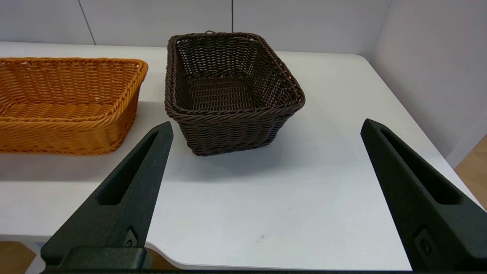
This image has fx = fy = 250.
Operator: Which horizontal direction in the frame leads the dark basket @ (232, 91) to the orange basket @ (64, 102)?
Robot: Left.
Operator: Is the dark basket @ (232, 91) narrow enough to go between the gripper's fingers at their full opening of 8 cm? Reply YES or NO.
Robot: NO.
